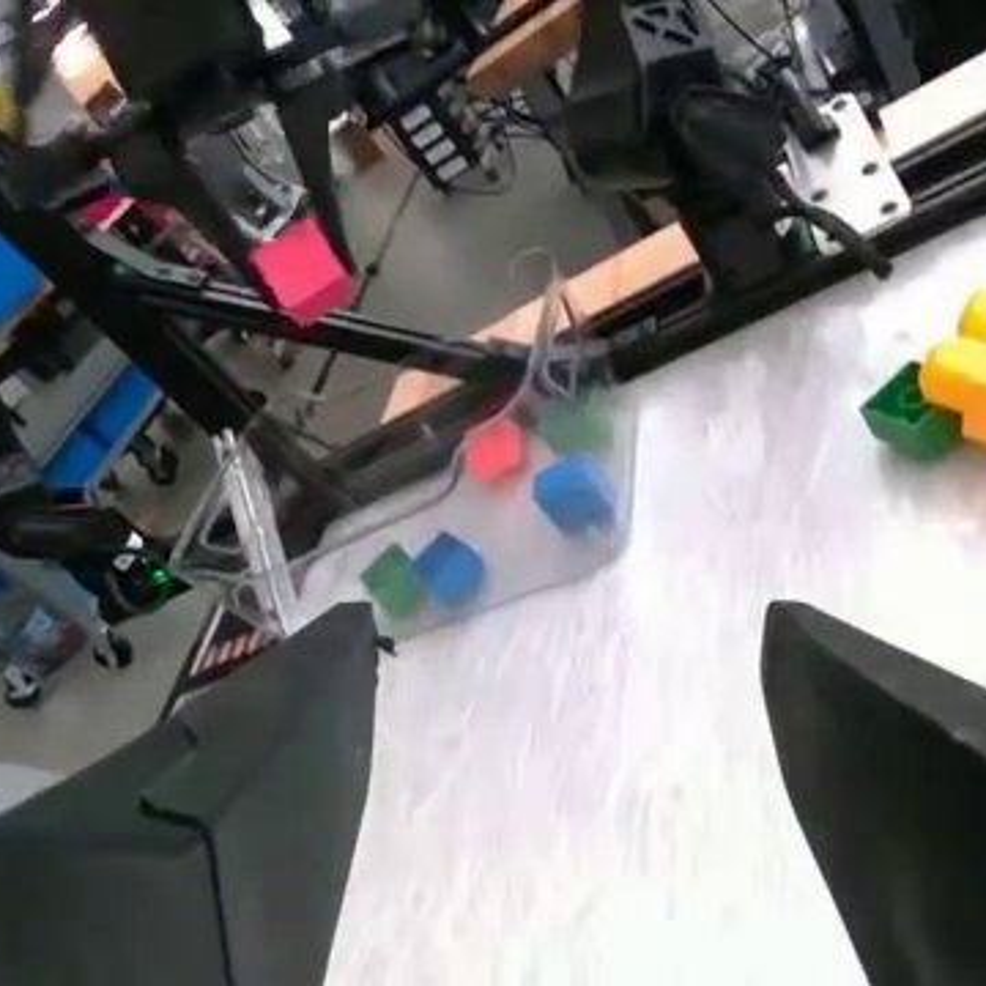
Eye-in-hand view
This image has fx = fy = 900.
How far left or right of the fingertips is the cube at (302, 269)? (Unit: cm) Left 8.6 cm
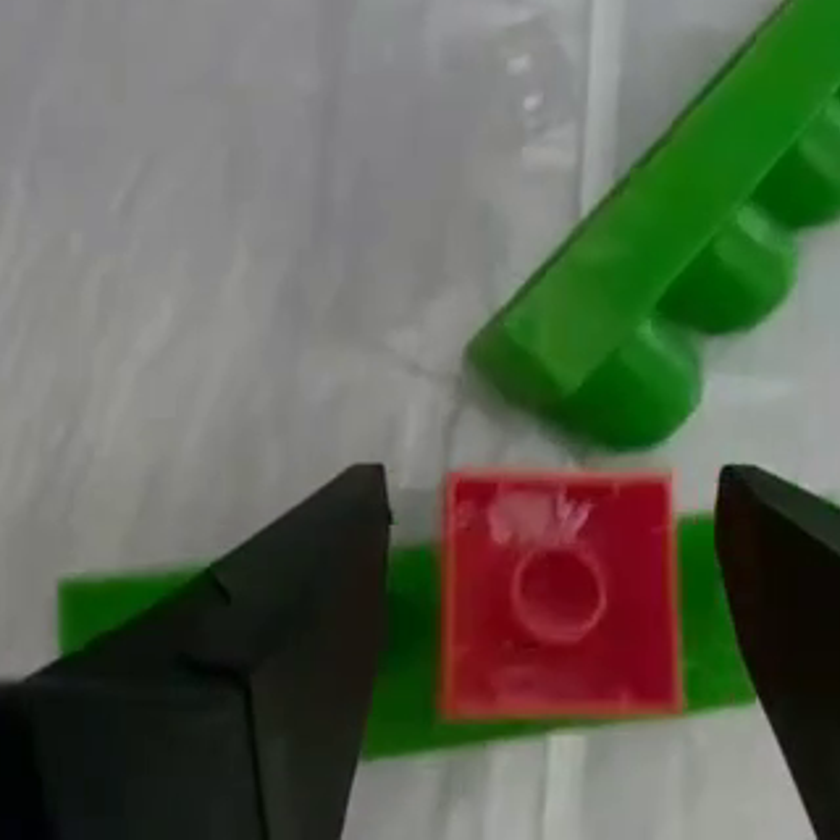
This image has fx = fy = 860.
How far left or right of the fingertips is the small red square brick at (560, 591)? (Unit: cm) Right 0.3 cm
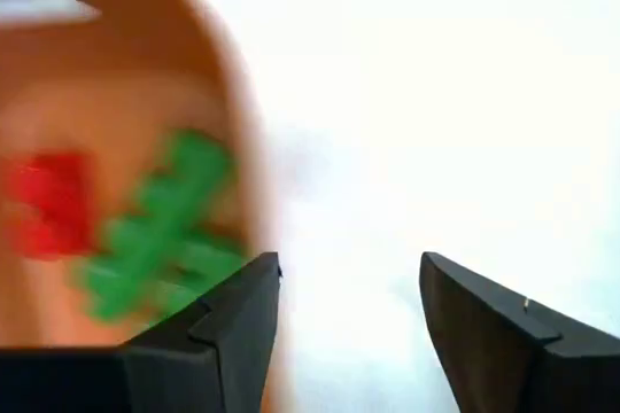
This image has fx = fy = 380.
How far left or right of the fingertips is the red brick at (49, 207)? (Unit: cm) Left 17.1 cm
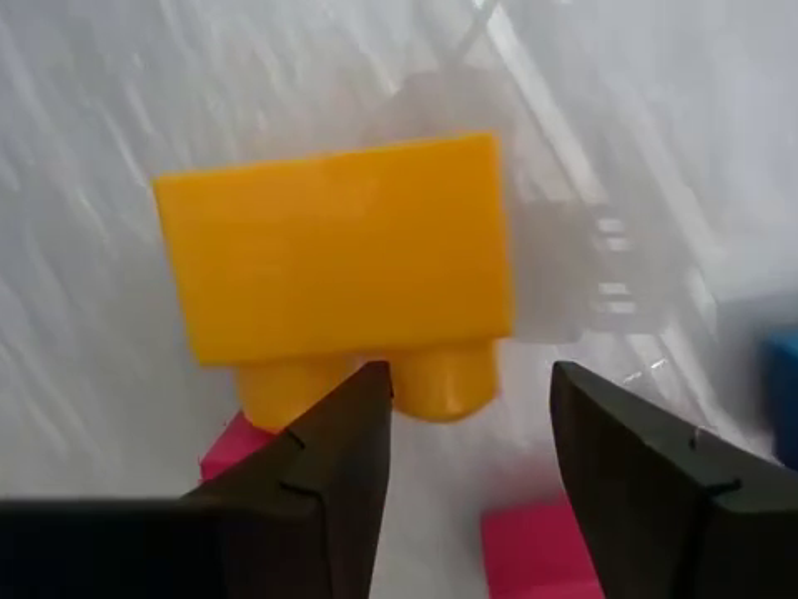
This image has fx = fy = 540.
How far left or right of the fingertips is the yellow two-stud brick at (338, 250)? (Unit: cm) Left 2.4 cm
